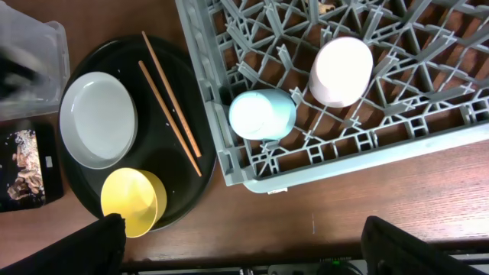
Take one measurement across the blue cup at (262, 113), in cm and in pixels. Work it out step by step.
Real size: about 6.1 cm
Endpoints: (262, 89), (262, 140)
Size in pixels = 140 - 89 = 51 px
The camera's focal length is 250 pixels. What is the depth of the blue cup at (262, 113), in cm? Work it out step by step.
Distance = focal length * real size / size in pixels = 250 * 6.1 / 51 = 29.9 cm
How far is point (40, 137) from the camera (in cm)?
50.6
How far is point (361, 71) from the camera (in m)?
0.26
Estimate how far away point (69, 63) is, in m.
0.52
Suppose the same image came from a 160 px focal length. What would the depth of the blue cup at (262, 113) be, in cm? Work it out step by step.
Distance = focal length * real size / size in pixels = 160 * 6.1 / 51 = 19.1 cm
